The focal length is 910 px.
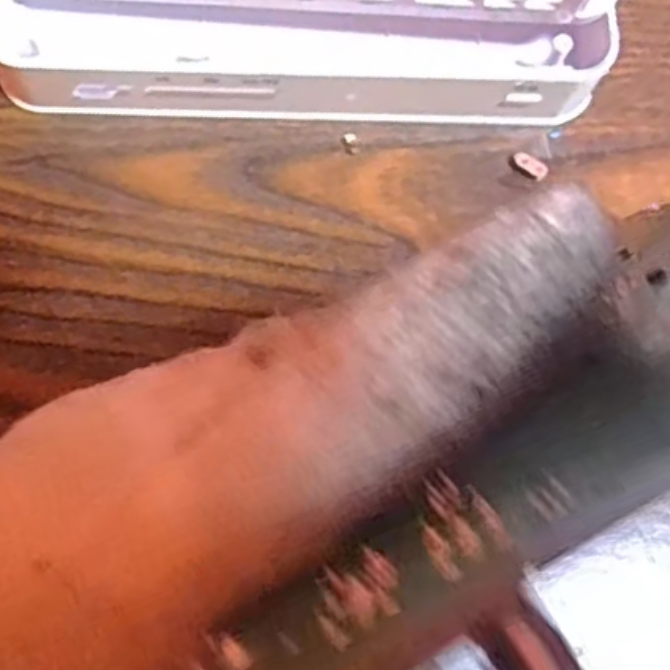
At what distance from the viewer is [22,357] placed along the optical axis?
248mm

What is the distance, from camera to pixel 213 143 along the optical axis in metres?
0.269

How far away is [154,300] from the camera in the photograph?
25.6 cm

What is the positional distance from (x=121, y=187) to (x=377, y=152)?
0.253 feet

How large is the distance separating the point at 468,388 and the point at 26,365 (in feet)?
0.544

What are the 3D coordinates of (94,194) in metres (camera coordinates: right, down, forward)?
(-0.071, -0.042, 0.262)

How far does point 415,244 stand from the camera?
0.267 meters

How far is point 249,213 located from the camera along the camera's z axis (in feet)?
0.869

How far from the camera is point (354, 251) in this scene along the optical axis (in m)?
0.265

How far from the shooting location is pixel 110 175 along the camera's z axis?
26.4cm

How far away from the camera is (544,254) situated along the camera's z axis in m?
0.121

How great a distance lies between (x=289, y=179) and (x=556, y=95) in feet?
0.264

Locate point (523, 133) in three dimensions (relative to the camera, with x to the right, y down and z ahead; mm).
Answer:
(57, -62, 279)

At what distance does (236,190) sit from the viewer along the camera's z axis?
266 mm

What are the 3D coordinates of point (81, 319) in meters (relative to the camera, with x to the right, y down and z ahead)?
(-0.071, -0.005, 0.252)
